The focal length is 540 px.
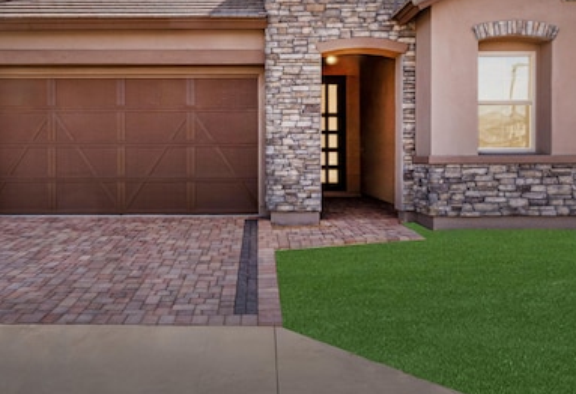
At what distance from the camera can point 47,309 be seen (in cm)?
528

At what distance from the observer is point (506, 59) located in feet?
31.3

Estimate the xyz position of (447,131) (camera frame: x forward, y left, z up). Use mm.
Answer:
(9260, -2805, 1154)

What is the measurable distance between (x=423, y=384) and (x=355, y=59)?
12119 millimetres

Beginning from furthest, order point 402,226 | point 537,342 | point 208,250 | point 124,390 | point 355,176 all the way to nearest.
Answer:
point 355,176
point 402,226
point 208,250
point 537,342
point 124,390

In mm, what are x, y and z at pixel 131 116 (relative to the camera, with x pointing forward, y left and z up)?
(11177, 3249, 1690)

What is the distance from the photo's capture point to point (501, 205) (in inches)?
365

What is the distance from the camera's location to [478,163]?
9.22m

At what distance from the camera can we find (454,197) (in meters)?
9.30

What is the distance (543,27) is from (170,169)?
7.62 meters

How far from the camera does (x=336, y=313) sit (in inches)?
196

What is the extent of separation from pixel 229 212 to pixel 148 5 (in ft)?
15.1

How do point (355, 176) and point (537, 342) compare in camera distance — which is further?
point (355, 176)

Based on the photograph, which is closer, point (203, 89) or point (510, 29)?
point (510, 29)

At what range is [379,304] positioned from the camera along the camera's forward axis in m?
5.26

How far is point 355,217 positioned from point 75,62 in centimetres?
644

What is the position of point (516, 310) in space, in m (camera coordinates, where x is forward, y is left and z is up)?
(5.01, -2.12, -1.04)

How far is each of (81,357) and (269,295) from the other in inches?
79.6

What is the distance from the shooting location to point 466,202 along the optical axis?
9.30 m

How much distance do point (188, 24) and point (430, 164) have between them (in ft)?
17.6

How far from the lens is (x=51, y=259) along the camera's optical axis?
7509 mm

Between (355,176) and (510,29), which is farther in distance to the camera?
(355,176)

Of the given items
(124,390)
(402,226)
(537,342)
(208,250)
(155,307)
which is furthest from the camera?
(402,226)
